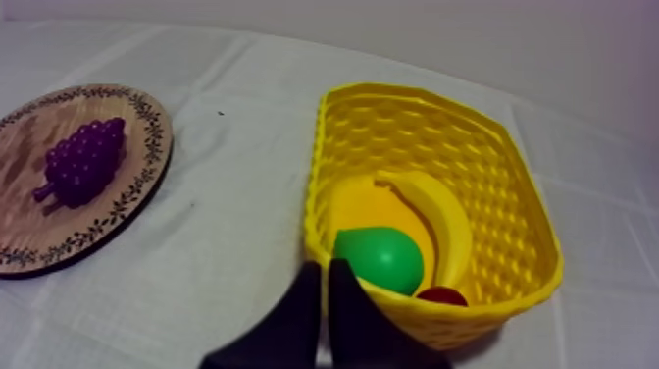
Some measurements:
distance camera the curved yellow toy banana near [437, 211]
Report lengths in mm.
355 mm
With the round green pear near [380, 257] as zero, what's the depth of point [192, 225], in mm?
56 mm
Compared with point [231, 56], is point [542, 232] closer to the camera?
yes
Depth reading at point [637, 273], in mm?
366 mm
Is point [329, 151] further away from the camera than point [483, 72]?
no
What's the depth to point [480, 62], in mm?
607 mm
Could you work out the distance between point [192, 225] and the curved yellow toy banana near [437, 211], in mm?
228 mm
